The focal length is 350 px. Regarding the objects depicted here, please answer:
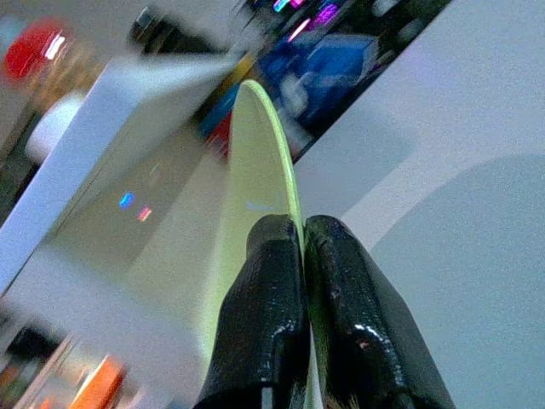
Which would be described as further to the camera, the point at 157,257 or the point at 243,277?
the point at 157,257

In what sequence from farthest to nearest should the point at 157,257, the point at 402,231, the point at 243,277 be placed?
the point at 157,257 → the point at 402,231 → the point at 243,277

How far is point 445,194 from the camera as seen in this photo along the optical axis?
34.6 centimetres

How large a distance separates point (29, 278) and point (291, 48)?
2.578ft

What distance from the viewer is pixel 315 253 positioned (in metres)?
0.079

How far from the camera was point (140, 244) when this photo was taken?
1.479 feet

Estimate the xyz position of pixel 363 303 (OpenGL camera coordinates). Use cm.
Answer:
(1.6, -1.9, -6.2)

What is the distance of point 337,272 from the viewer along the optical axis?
0.227 feet

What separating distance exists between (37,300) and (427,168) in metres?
0.445

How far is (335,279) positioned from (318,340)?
0.046ft

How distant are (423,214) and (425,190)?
0.034 m

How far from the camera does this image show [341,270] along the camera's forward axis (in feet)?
0.227

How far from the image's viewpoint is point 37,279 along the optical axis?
34.1 centimetres

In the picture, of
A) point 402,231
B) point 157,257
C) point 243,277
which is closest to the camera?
point 243,277

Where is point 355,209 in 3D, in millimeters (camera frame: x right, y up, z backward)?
(114, -13, -470)

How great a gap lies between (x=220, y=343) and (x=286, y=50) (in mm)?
934

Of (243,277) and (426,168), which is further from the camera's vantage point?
(426,168)

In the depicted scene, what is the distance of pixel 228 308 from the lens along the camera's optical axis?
0.065 meters

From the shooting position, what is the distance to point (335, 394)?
0.213 ft

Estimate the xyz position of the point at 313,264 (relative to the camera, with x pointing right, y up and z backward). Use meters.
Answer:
(0.010, -0.015, -0.079)

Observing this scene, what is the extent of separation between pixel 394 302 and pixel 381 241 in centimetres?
32.9

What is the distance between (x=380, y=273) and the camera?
72mm
